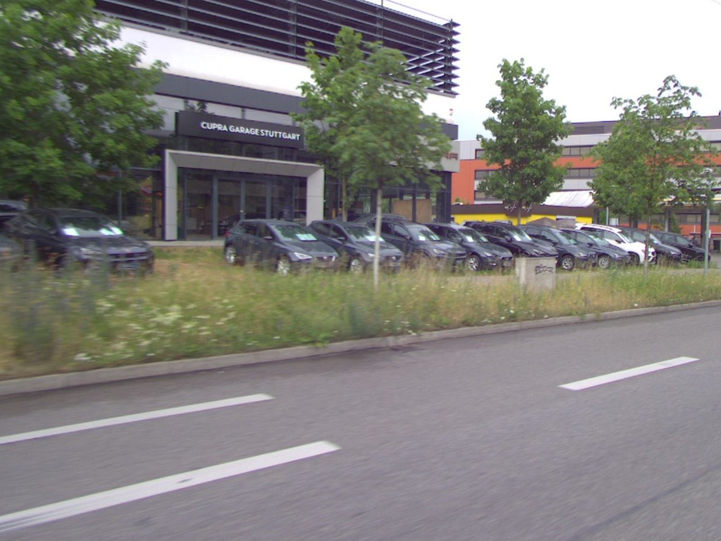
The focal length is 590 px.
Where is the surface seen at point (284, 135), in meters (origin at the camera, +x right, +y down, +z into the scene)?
(-3.61, -6.26, 28.47)

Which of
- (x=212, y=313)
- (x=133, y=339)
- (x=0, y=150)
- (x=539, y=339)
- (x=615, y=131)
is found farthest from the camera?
(x=615, y=131)

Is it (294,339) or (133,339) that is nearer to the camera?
(133,339)

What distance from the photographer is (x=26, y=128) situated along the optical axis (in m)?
14.5

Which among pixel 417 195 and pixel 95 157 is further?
pixel 417 195

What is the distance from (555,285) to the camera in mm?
13823

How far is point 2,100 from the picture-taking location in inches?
554

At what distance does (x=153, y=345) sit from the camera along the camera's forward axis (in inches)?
284

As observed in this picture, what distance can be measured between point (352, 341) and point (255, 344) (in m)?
1.44

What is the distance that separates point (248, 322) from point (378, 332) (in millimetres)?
1939

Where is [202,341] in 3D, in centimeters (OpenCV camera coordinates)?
(-199, 87, 772)

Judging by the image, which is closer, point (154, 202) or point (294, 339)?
point (294, 339)

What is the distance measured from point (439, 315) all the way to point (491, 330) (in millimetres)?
1038

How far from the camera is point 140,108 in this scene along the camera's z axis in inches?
660

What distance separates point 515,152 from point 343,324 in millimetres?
22329

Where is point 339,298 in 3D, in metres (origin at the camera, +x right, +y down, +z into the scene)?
(-0.32, 0.44, 9.76)

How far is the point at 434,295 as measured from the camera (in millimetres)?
10486

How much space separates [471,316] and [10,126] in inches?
463

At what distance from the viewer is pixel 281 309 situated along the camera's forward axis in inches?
339

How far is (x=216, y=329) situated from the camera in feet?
25.9

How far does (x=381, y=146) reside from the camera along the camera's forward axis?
9.89m

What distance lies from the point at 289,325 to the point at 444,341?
8.07ft

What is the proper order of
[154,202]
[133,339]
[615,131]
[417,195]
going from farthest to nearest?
[417,195]
[154,202]
[615,131]
[133,339]
